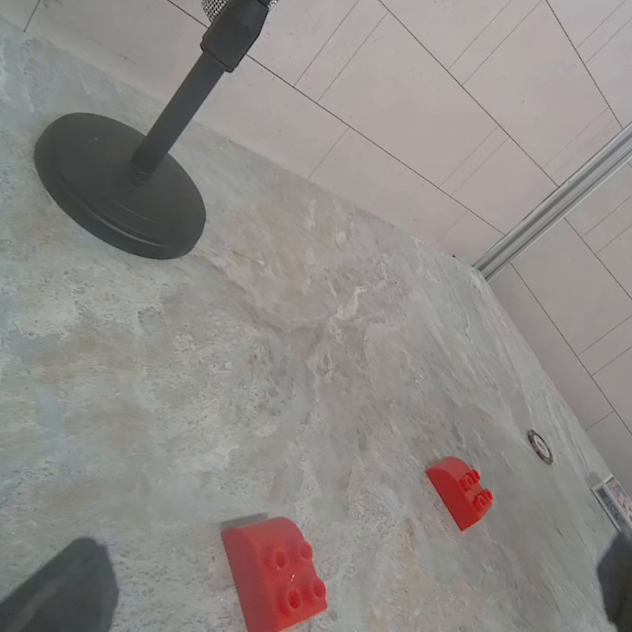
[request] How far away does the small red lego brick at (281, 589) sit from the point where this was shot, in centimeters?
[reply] About 22 centimeters.
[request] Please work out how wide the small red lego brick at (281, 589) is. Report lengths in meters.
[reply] It measures about 0.03 meters.
